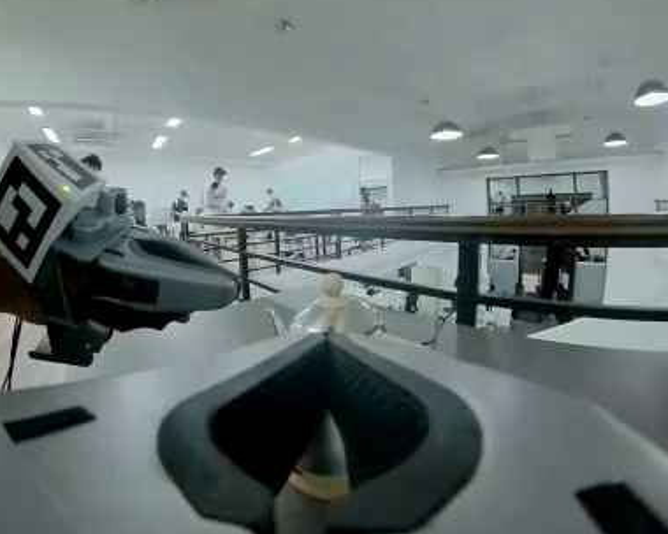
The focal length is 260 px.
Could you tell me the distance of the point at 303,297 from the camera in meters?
0.954

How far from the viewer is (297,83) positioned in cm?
317.3

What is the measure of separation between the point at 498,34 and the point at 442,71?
1.146 metres

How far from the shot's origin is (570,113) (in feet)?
12.567

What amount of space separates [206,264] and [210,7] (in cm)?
361.9

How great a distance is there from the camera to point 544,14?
1857mm

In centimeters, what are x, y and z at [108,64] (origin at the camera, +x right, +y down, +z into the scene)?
(-249.6, -203.2, 177.4)

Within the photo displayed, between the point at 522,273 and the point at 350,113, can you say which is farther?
the point at 522,273

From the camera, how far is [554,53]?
251.0 centimetres

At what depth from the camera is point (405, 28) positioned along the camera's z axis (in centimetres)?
253.0

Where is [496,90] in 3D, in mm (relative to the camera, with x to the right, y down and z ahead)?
(3191, -3233, 3857)

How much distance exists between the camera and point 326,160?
5.600 metres

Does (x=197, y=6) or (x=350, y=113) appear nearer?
(x=197, y=6)

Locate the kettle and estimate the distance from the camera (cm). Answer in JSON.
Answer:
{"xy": [331, 313], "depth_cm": 28.1}

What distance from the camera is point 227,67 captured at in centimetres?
255.5

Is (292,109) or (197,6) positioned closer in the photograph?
(197,6)

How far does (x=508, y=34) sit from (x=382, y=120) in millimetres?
2614

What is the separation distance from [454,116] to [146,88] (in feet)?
19.254
